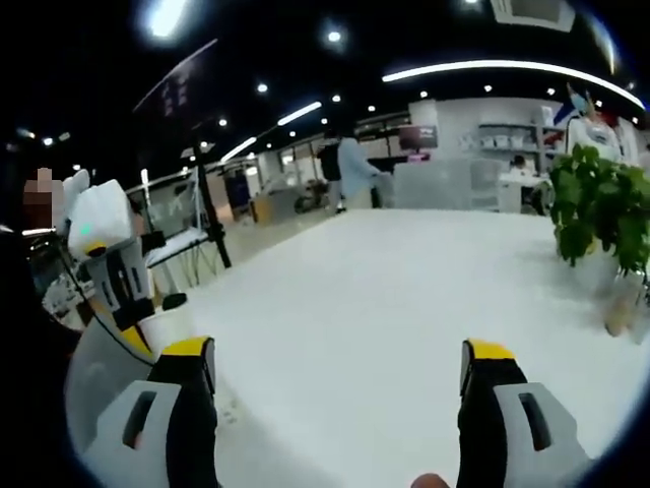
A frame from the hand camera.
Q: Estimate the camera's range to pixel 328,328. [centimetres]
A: 36 centimetres
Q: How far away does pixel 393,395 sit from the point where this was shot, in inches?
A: 8 inches
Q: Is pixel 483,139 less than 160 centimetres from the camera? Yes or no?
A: no
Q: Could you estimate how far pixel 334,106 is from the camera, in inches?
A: 172 inches
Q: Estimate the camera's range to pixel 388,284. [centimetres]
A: 46 centimetres
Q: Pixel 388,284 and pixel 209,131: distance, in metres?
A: 5.40 metres
